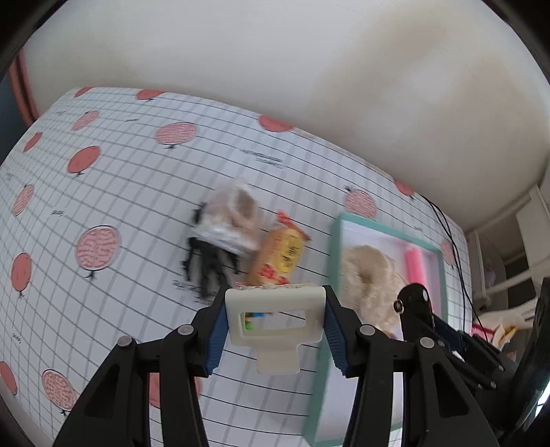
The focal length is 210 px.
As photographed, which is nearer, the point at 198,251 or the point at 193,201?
the point at 198,251

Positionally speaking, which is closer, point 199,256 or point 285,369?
point 285,369

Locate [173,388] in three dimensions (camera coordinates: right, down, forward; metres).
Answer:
(-0.030, 0.046, 0.046)

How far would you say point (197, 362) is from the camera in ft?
0.205

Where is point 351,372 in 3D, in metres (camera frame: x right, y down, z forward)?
(0.029, 0.051, 0.063)

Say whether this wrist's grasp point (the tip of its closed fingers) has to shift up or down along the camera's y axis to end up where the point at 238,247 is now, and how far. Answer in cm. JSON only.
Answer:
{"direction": "up", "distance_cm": 2.3}

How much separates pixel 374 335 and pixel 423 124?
0.437m

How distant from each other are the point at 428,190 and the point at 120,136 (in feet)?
2.222

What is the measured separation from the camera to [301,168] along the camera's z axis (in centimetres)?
31.6

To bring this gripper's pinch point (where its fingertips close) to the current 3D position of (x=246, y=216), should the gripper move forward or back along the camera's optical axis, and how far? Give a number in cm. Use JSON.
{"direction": "forward", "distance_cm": 8.3}

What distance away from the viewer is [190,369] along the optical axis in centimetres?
6.1

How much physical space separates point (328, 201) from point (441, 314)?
0.901 feet

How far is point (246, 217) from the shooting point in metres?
0.215

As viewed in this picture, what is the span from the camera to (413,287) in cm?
16.1

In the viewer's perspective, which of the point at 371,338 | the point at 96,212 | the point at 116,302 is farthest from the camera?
the point at 96,212

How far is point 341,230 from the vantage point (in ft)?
0.806

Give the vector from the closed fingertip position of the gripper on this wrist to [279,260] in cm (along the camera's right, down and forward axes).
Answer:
(0.6, -1.0, 8.1)

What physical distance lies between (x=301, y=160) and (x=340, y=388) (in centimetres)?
33.4

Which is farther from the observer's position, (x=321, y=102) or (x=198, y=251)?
(x=321, y=102)

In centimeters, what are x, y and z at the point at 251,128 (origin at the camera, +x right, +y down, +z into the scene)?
(-3.9, -18.5, 32.8)

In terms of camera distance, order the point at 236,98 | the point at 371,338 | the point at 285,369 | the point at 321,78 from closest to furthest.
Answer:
1. the point at 371,338
2. the point at 285,369
3. the point at 321,78
4. the point at 236,98

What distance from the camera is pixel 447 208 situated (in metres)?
0.435

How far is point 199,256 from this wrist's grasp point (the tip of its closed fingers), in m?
0.112

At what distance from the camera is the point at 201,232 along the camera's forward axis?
7.34 inches

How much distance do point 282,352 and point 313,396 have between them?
14.4 cm

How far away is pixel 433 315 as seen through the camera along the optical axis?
0.146m

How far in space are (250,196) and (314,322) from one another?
0.504 feet
